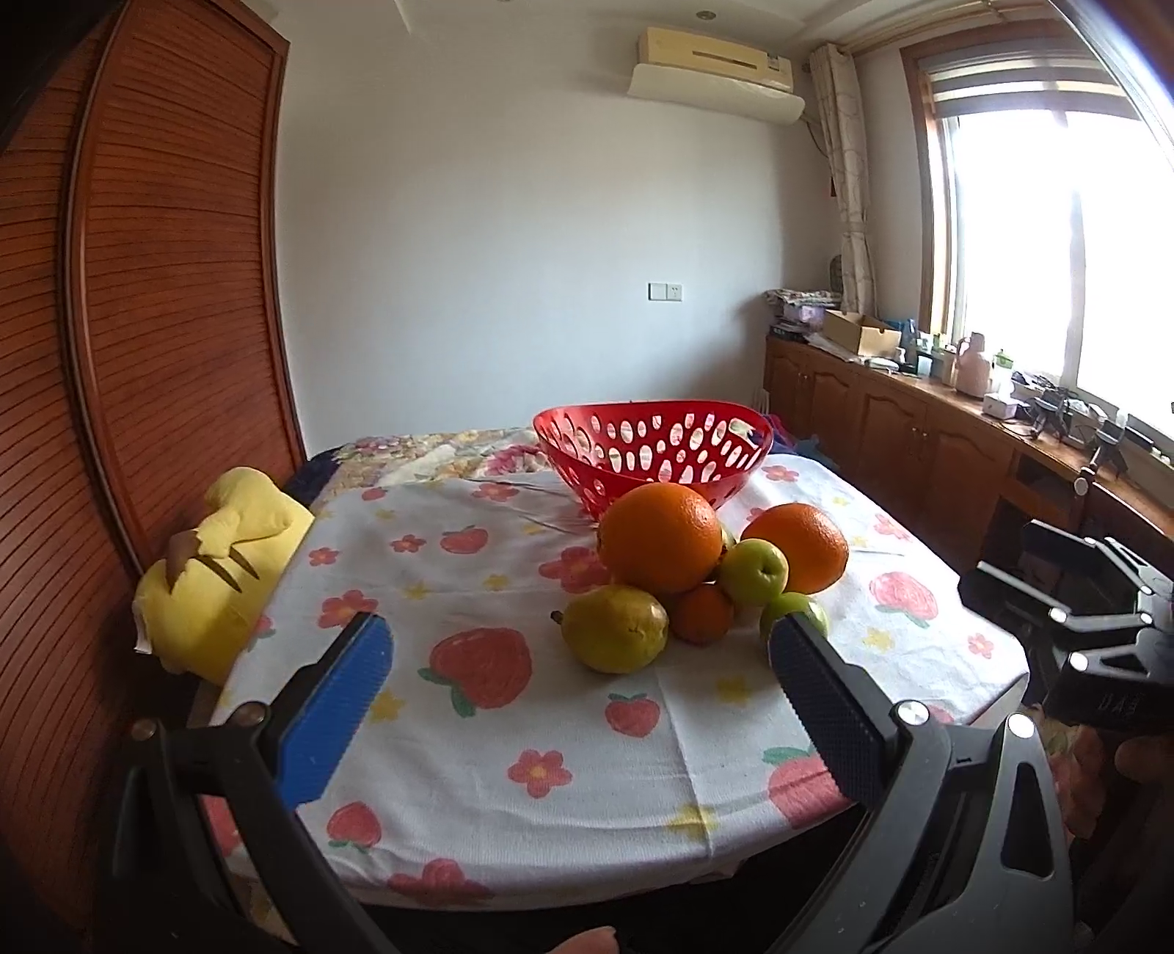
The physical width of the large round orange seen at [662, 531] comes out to 8.5 cm.
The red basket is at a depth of 54.3 cm.
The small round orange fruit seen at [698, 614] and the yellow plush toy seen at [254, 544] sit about 62.6 cm from each other.
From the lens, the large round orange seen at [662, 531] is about 28.6 cm away.
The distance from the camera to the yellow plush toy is 54.5 cm.
